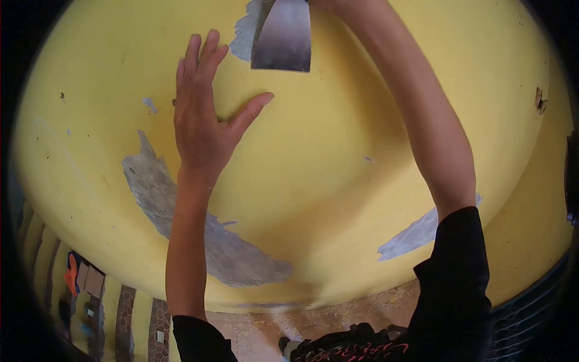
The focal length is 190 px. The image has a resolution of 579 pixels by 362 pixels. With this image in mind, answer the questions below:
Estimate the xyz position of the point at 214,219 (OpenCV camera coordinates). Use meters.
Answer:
(-0.158, 0.080, 0.326)

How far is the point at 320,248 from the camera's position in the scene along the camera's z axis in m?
0.435

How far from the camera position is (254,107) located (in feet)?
0.573

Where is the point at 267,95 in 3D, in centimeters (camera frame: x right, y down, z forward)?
(-3.0, -8.4, 17.4)

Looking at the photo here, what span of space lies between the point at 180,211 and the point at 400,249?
2.258 ft

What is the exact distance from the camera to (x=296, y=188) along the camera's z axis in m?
0.286

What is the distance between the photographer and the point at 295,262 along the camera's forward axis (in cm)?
48.6

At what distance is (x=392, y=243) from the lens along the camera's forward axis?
51.0cm

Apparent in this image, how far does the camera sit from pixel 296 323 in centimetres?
113.5

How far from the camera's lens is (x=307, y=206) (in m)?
0.315

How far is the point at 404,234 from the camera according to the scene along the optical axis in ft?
1.584

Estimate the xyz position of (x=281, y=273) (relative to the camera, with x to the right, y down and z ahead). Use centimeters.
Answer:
(-4.8, 31.0, 54.5)

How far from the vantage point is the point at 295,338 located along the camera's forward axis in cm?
103.8
